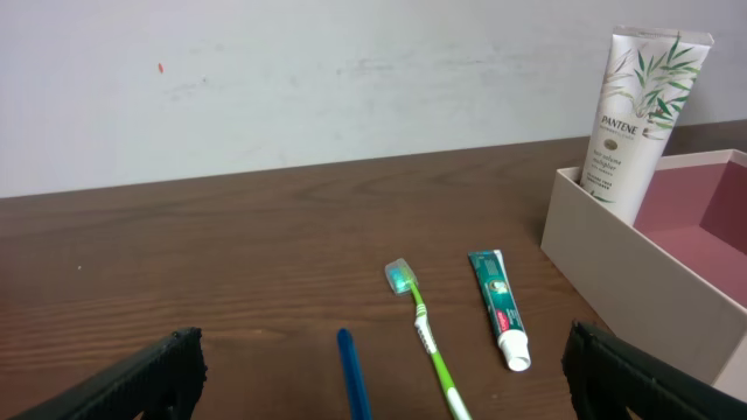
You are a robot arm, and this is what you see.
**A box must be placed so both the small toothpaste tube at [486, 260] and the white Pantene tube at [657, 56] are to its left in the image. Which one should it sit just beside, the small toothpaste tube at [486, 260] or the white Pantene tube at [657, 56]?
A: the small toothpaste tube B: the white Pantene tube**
B

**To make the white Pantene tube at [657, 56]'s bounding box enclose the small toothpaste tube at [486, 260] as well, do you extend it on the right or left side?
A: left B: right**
A

